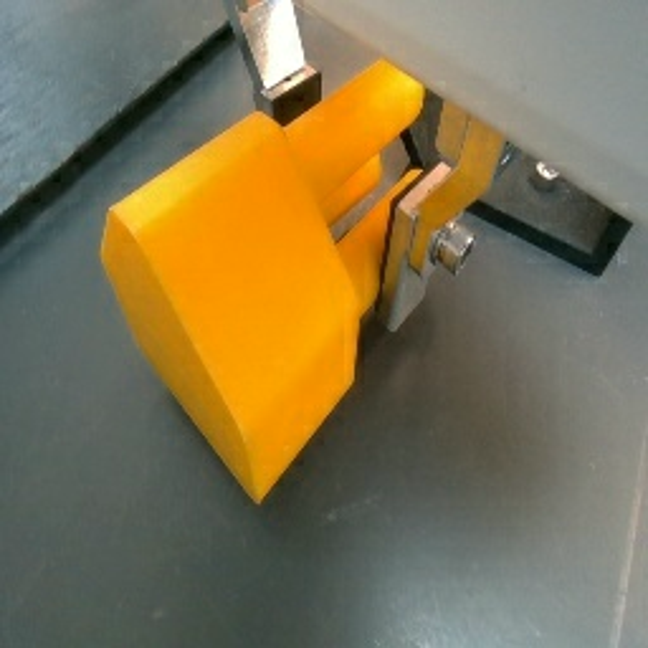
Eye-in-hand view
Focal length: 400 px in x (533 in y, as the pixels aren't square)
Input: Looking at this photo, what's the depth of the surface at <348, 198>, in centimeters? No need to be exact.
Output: Its depth is about 13 centimeters.
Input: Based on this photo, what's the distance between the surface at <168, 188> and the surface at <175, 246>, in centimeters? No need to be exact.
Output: They're about 1 centimeter apart.
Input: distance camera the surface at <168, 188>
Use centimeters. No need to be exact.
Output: It's roughly 8 centimeters from the lens.
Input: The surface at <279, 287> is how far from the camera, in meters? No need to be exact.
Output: I'd say 0.09 meters.
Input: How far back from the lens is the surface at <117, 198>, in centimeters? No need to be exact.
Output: Looks like 19 centimeters.
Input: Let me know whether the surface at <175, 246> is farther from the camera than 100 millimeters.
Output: no
